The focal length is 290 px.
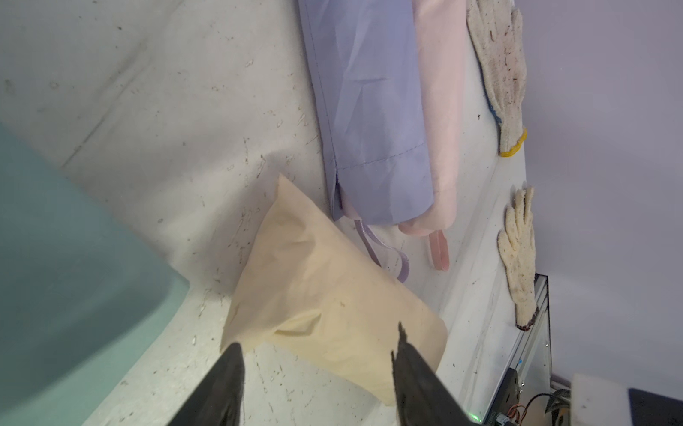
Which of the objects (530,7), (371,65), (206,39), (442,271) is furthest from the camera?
(530,7)

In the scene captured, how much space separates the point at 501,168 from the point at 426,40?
0.921ft

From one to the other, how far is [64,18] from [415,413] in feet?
0.544

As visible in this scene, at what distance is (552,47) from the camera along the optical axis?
432 millimetres

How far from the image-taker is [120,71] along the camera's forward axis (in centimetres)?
10.6

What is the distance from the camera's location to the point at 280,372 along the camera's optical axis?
0.176 metres

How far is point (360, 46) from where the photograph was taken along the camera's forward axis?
0.146m

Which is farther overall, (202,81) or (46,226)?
(202,81)

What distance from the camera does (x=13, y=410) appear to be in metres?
0.081

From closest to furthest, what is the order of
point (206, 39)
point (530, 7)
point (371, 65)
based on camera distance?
point (206, 39), point (371, 65), point (530, 7)

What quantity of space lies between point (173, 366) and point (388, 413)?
198 millimetres

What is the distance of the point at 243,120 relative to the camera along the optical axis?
14.3 centimetres

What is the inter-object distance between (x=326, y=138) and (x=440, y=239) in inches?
6.64

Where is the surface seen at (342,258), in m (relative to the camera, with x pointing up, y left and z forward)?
(-0.021, 0.000, 0.143)

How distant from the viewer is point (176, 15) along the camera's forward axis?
0.117 metres

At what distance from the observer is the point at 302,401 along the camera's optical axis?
19.0cm

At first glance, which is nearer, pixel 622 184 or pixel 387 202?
pixel 387 202

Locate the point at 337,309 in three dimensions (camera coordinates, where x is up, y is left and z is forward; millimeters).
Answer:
(-43, 3, 140)

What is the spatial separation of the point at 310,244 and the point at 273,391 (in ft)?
0.322

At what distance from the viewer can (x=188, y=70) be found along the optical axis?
4.83 inches

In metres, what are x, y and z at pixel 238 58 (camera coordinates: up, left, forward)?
(0.072, 0.052, 0.137)

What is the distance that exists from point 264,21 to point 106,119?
0.088 m

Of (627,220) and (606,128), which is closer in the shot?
(606,128)
